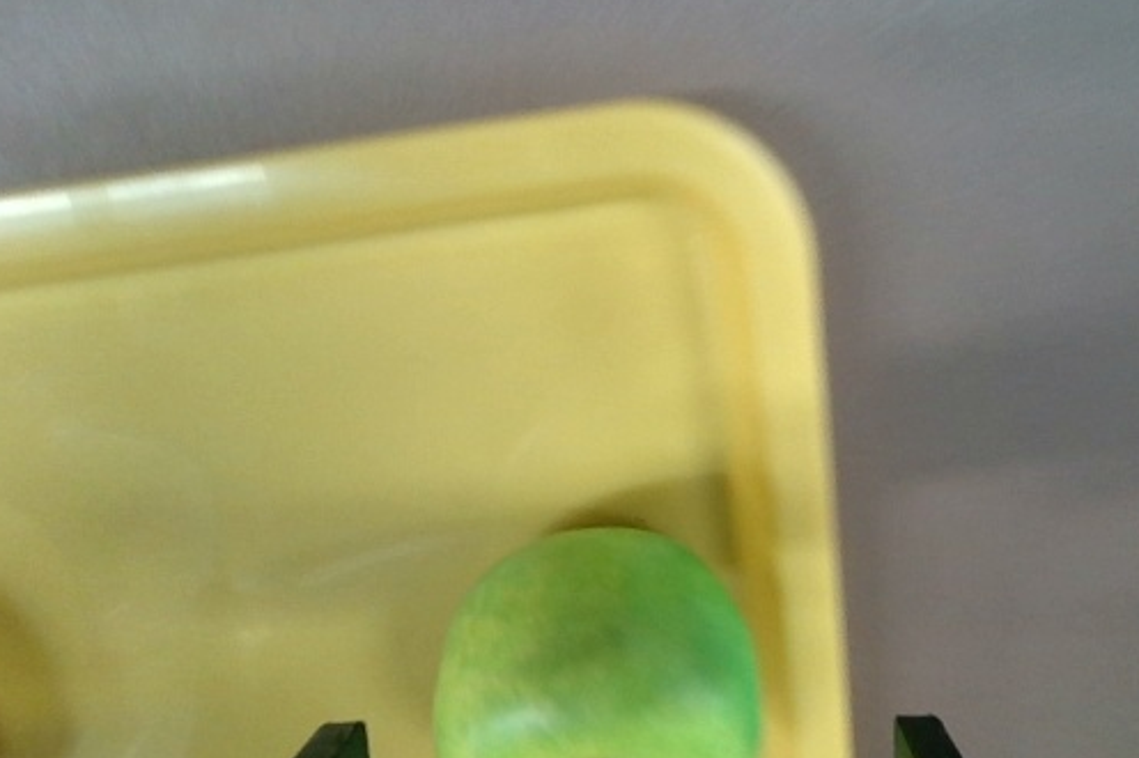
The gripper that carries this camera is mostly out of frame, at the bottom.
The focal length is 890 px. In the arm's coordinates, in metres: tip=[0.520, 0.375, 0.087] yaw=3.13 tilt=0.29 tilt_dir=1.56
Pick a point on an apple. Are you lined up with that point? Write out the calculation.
Apple: pixel (600, 697)
Going straight down, the gripper lands at: (645, 550)
Gap right in the image ≈ -0.009 m
Gap up in the image ≈ -0.015 m
Image right, in the arm's axes = (cos(yaw), sin(yaw)) = (cos(3.13), sin(3.13)) = (-1.000, 0.012)
Image up, in the arm's axes = (-sin(yaw), cos(yaw)) = (-0.012, -1.000)
Move = gap right × image right + gap up × image up = -0.009 × (-1.000, 0.012) + (-0.015) × (-0.012, -1.000) = (0.009, 0.015) m
New position = tip + move = (0.520, 0.375) + (0.009, 0.015) = (0.529, 0.390) m
Length of the move = √(0.009² + 0.015²) = 0.017 m
Lined up (within 0.02 m)? 0.017 < 0.02, so yes
